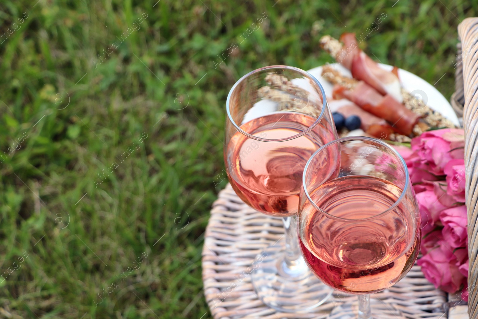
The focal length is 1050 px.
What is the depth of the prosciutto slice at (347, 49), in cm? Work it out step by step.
Edge pixels: (353, 33), (345, 67)
Physical size ≈ 3.5 cm
Size in the image = √((353 − 345)² + (67 − 33)²) = 35 px
Distance = focal length × physical size ÷ size in the image = 1050 × 3.5 ÷ 35 = 105.0 cm
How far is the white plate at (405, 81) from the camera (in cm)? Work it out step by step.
Edge pixels: (307, 71), (446, 99)
Physical size ≈ 13.4 cm
Size in the image = √((446 − 307)² + (99 − 71)²) = 142 px
Distance = focal length × physical size ÷ size in the image = 1050 × 13.4 ÷ 142 = 99.1 cm
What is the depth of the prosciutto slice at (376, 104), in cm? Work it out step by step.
Edge pixels: (334, 85), (411, 132)
Physical size ≈ 8.3 cm
Size in the image = √((411 − 334)² + (132 − 85)²) = 90 px
Distance = focal length × physical size ÷ size in the image = 1050 × 8.3 ÷ 90 = 96.8 cm
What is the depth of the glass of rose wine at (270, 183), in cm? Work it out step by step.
Edge pixels: (281, 65), (281, 310)
Physical size ≈ 18.5 cm
Size in the image = 310 − 65 = 245 px
Distance = focal length × physical size ÷ size in the image = 1050 × 18.5 ÷ 245 = 79.3 cm
